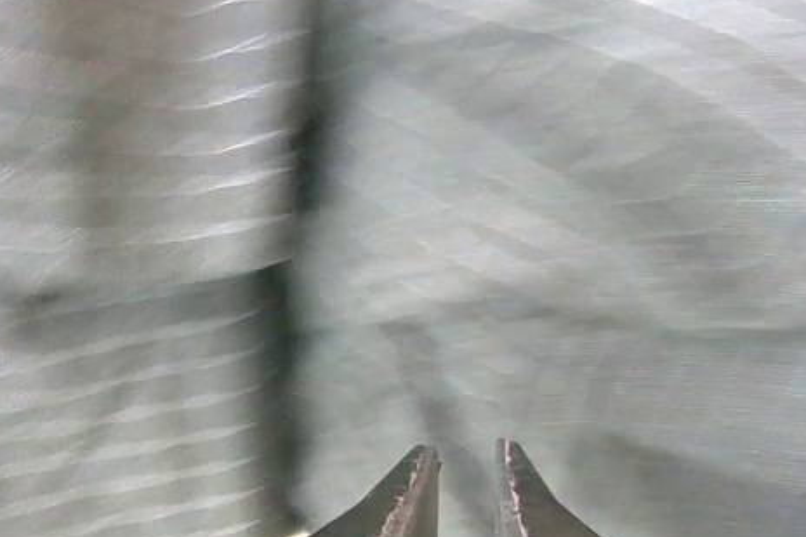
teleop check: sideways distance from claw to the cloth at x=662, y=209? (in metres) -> 0.045 right
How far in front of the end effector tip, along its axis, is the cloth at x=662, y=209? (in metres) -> 0.043
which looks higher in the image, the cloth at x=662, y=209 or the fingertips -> the cloth at x=662, y=209
